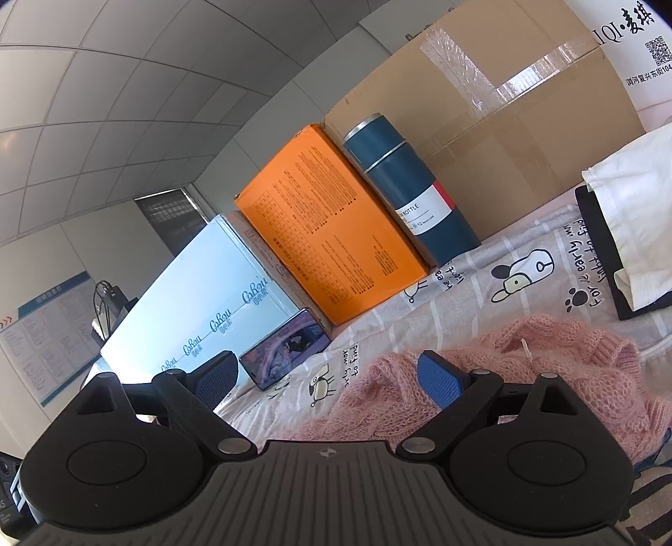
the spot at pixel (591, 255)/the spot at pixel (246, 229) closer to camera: the spot at pixel (591, 255)
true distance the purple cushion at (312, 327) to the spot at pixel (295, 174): no purple cushion visible
